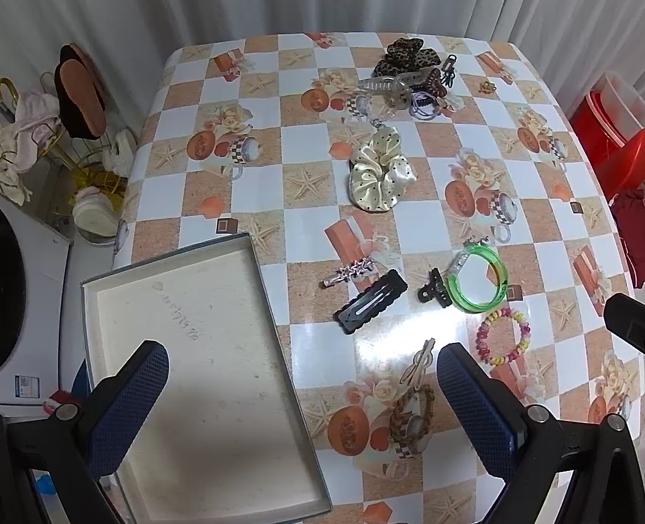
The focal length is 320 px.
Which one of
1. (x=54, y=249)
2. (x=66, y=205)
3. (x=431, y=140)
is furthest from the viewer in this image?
(x=66, y=205)

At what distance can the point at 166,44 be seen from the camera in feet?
2.02

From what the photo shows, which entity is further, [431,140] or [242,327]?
[431,140]

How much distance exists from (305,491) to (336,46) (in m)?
0.65

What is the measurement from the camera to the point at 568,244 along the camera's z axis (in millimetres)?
357

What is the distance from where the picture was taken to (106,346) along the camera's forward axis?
296 mm

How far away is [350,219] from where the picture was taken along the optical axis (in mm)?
361

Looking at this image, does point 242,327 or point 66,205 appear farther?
point 66,205

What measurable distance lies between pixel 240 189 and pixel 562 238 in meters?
0.44

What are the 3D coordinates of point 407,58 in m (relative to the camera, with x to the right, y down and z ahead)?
(0.136, -0.311, 0.412)

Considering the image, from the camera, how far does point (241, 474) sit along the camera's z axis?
26.3 cm

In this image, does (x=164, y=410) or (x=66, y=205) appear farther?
(x=66, y=205)

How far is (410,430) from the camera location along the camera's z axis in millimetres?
286

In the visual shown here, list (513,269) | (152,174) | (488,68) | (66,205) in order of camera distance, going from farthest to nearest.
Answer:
(66,205) → (488,68) → (152,174) → (513,269)

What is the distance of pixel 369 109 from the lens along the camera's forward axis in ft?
1.38

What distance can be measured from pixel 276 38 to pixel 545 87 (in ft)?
1.77

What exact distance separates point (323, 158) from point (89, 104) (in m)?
0.64

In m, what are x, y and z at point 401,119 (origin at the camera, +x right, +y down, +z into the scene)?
(0.114, -0.200, 0.416)

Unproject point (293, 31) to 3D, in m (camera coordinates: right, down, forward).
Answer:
(-0.064, -0.581, 0.658)

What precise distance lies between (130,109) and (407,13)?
806mm

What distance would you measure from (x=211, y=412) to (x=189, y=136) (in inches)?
14.01

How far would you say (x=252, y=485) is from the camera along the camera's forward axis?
26.0cm

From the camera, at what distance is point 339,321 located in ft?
1.05
